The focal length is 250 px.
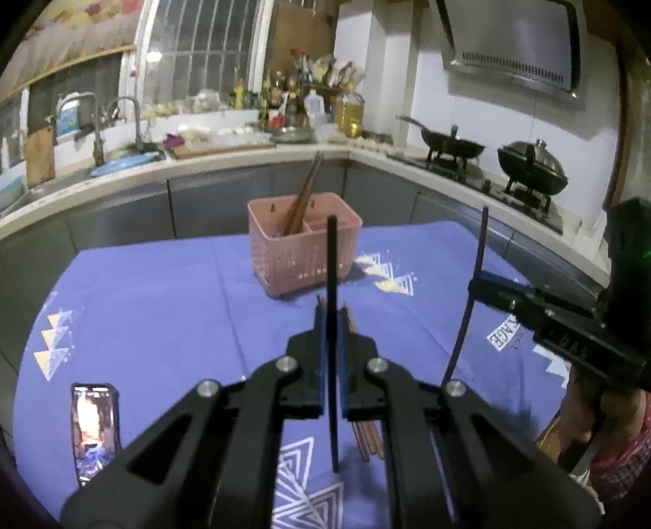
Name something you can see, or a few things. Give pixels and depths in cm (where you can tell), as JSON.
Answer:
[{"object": "dark chopstick", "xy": [333, 260]}, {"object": "pink perforated basket", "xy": [303, 248], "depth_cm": 35.0}, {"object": "phone", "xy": [95, 427]}]

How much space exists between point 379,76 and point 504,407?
1610mm

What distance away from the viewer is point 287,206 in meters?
0.404

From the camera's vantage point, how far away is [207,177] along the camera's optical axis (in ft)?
2.334

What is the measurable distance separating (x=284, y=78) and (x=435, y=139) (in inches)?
36.73

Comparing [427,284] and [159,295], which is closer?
[159,295]

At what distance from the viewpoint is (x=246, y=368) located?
266 mm

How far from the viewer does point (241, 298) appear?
0.360 m

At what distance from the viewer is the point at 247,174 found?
80.5 cm

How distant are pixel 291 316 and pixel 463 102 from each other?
1.354m

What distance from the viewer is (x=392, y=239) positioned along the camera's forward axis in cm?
59.6

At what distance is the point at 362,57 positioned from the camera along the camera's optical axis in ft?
3.615

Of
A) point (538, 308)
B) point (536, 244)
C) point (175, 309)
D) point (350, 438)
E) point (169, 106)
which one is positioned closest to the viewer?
point (538, 308)

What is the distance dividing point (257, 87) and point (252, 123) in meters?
0.256

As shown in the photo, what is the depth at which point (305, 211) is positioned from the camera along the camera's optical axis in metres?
0.431

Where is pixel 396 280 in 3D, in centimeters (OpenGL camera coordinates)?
(12.5, -4.3, -45.3)

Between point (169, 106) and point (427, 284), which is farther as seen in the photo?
point (169, 106)

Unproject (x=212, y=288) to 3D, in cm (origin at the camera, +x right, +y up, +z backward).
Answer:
(-18.4, -4.8, -36.5)
